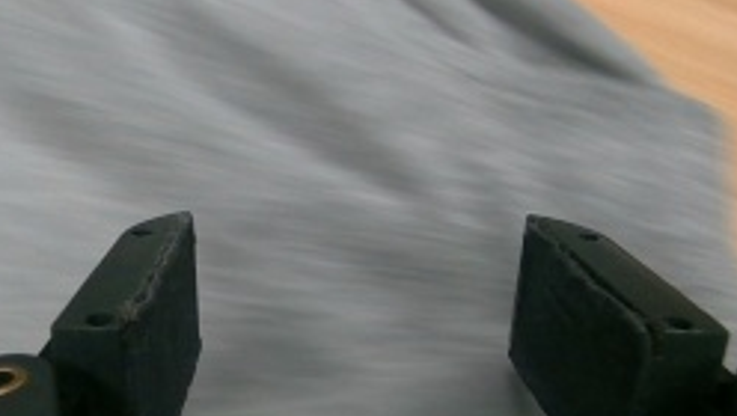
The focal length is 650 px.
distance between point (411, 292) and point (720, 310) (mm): 62
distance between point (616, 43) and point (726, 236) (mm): 58
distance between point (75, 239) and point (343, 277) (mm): 57
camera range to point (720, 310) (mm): 135
